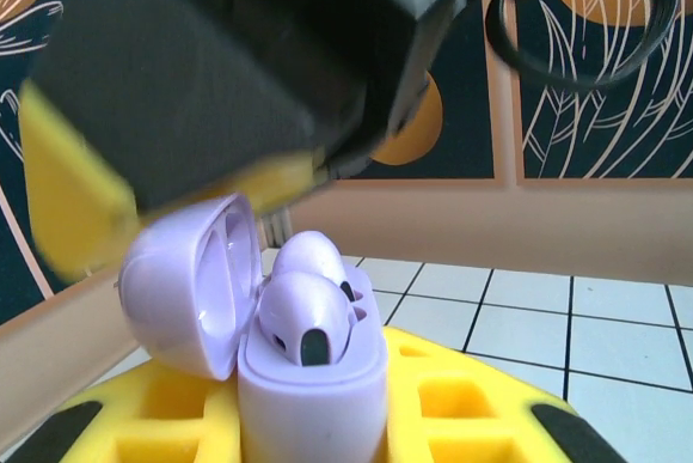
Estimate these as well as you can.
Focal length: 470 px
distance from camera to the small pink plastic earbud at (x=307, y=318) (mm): 62
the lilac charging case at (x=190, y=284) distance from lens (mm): 64
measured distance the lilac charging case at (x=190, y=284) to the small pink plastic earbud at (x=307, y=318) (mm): 16
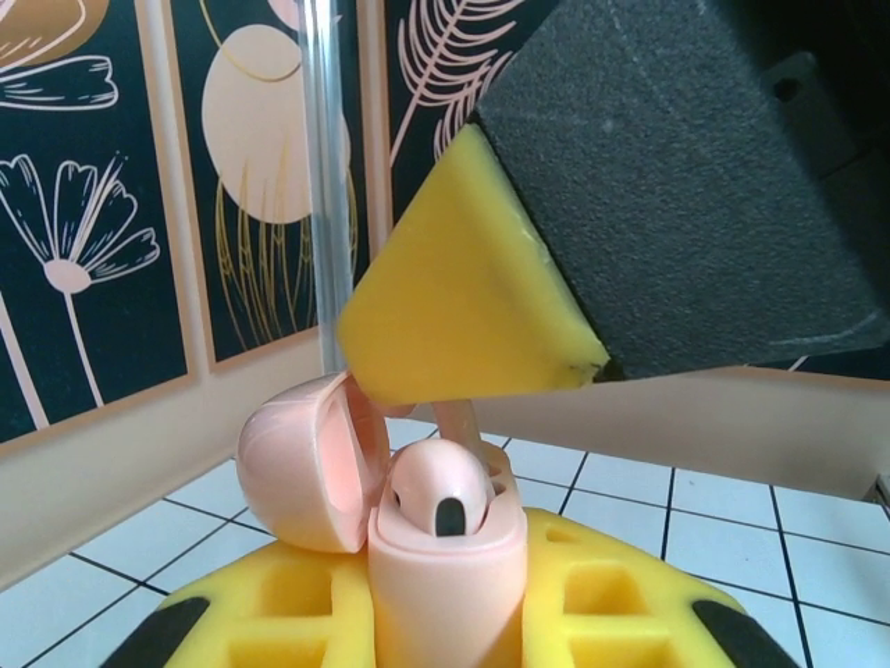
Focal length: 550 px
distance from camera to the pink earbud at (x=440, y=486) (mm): 65
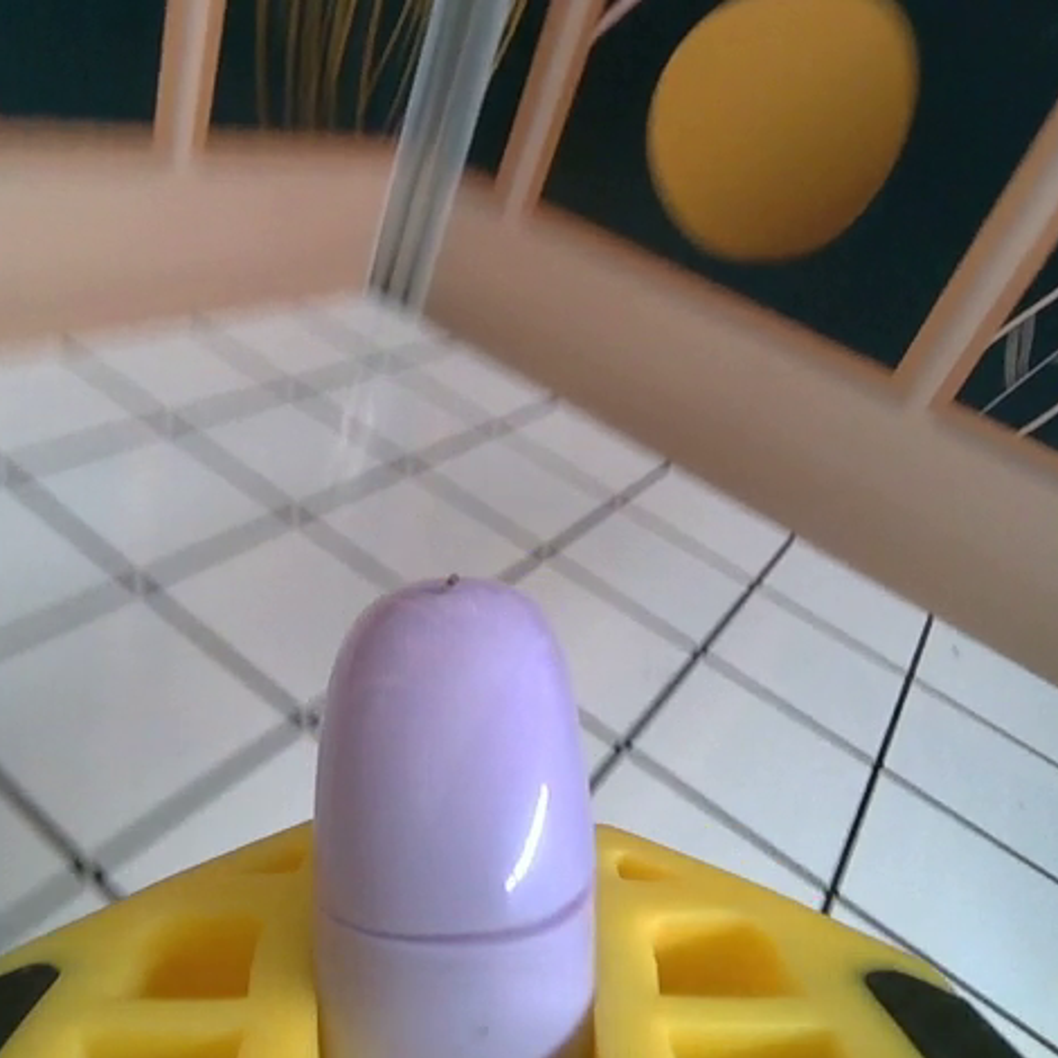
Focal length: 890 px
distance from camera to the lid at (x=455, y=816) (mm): 59
